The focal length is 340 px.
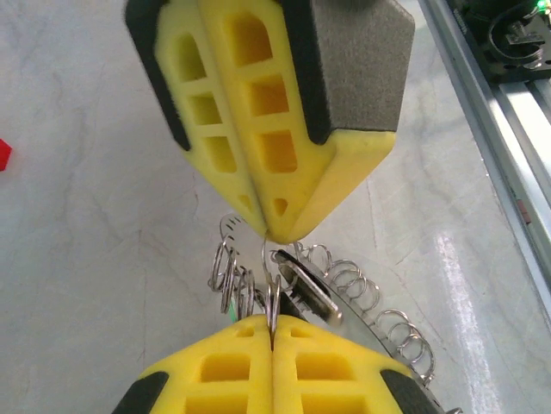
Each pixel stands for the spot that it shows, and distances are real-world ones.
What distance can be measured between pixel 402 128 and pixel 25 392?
13.64 inches

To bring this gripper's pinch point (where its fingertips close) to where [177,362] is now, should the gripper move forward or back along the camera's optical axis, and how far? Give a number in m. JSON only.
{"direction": "back", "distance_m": 0.026}

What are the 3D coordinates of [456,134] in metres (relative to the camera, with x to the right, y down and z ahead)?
(0.159, -0.063, 0.286)

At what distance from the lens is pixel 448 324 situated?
0.208m

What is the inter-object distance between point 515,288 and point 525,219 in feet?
0.183

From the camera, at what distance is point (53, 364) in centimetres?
22.9

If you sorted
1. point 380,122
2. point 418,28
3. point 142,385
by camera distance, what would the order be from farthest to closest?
point 418,28 → point 380,122 → point 142,385

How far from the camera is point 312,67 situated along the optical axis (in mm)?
60

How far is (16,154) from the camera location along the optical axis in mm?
354

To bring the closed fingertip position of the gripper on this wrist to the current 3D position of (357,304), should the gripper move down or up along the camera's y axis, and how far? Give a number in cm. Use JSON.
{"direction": "down", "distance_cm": 2.8}

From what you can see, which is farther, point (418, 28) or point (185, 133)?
point (418, 28)

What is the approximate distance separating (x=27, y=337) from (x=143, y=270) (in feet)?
0.303

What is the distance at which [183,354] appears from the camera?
0.230ft

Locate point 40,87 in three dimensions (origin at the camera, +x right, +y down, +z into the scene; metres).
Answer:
(-0.288, -0.150, 0.417)

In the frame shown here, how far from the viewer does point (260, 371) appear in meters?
0.064

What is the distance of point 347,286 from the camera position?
230 mm

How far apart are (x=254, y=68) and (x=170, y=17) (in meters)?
0.023

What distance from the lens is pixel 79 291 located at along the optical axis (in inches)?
10.08

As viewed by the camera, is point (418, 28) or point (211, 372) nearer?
point (211, 372)

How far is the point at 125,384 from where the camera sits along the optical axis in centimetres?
21.6

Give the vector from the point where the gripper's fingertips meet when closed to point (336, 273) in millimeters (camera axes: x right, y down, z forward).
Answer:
(45, 11, 143)

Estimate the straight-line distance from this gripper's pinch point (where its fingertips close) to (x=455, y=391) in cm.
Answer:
15.7

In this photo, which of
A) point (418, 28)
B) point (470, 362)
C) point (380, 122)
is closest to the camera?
point (380, 122)

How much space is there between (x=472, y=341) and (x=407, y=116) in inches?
7.58

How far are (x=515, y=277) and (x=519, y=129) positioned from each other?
0.449ft

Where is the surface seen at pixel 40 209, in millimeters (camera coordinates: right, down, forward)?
(-211, 1, 308)
